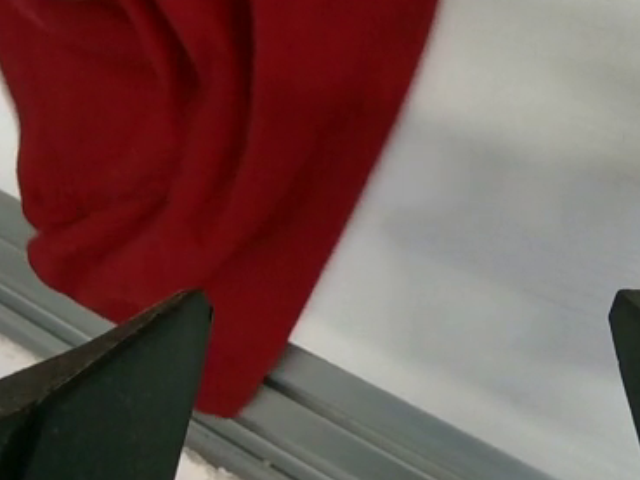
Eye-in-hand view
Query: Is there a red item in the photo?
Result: Yes, there is a red item in the photo.
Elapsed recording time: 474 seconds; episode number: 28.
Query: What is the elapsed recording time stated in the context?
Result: 474 seconds
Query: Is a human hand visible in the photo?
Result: No, no human hand is visible in the photo.
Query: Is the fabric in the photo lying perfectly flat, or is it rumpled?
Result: The fabric is rumpled, with visible folds.
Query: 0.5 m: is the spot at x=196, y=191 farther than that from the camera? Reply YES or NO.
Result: NO.
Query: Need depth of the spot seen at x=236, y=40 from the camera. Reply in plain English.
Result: Depth: 0.248 m.
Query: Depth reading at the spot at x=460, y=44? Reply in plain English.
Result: That's 0.211 m.
